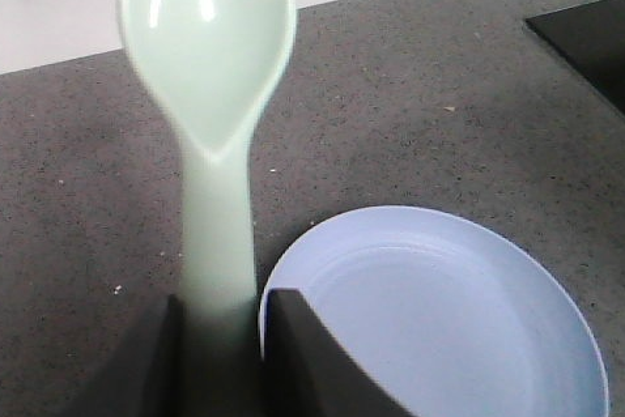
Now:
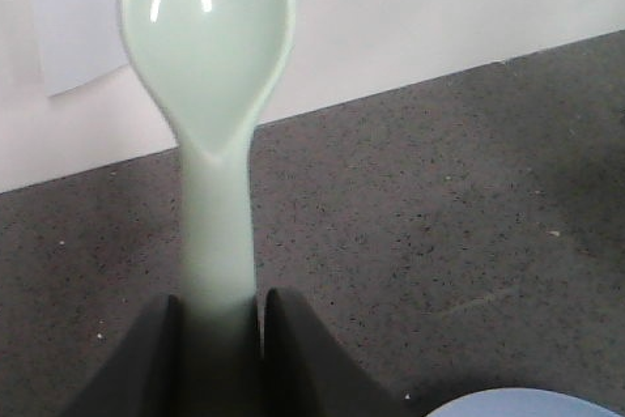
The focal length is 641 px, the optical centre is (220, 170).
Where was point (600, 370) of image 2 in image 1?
[474, 205]
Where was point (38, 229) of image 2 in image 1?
[12, 105]
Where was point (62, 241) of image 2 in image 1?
[31, 114]
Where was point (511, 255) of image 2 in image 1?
[411, 125]
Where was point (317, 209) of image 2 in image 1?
hidden
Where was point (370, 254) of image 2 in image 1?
[293, 124]
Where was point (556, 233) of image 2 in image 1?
[451, 109]
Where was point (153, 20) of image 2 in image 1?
moved
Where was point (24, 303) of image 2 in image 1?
out of view
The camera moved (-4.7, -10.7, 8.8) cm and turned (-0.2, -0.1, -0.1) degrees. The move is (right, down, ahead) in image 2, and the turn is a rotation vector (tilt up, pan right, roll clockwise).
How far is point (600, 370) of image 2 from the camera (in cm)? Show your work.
Match in image 1: (474, 205)
Lens distortion: small
Without the rotation = (474, 205) rotated by (0.2, 0.1, 0.1) degrees = (475, 203)
Parallax in y = 203 - 370 = -167 px
Pixels from centre = 203 - 170 = 33 px
Depth = (focal length × move down - pixels from centre × move ahead) / parallax = (641 × (-10.7) - 33 × 8.8) / (-167) = (-6858.7 - 290.4) / (-167) = -7149.1 / (-167) = 42.8 cm
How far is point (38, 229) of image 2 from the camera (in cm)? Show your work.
Match in image 1: (12, 105)
Lens distortion: small
Without the rotation = (12, 105) rotated by (0.2, 0.1, 0.1) degrees = (13, 102)
Parallax in y = 102 - 229 = -127 px
Pixels from centre = 102 - 170 = -68 px
Depth = (focal length × move down - pixels from centre × move ahead) / parallax = (641 × (-10.7) - (-68) × 8.8) / (-127) = (-6858.7 - (-598.4)) / (-127) = -6260.3 / (-127) = 49.3 cm
